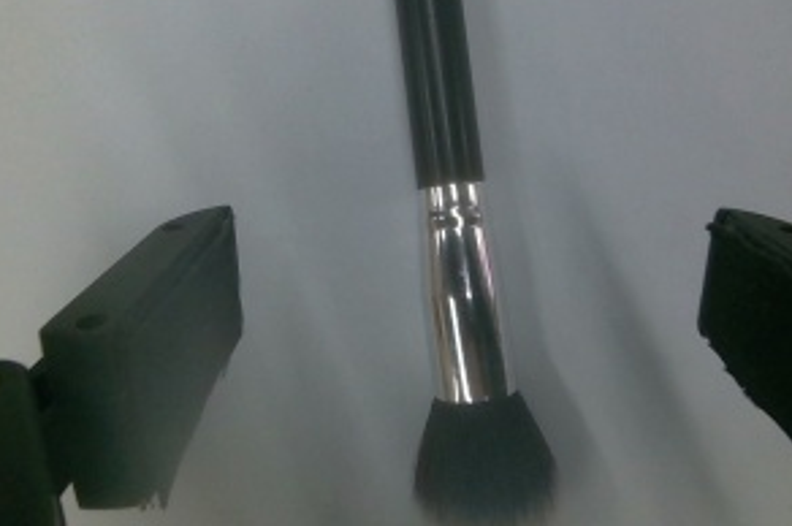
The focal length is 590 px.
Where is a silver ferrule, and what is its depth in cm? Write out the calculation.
Pixel: (476, 380)
Edge pixels: (432, 298), (496, 287)
Size in the image = √((496 - 432)² + (298 - 287)²) = 65 px
Physical size ≈ 1.5 cm
Distance = focal length · physical size / size in the image = 590 · 1.5 / 65 = 13.6 cm
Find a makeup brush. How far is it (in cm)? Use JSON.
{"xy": [484, 475], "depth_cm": 10.8}
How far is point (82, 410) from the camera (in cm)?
6.3
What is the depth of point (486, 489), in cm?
10.7
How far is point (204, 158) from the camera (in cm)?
16.2
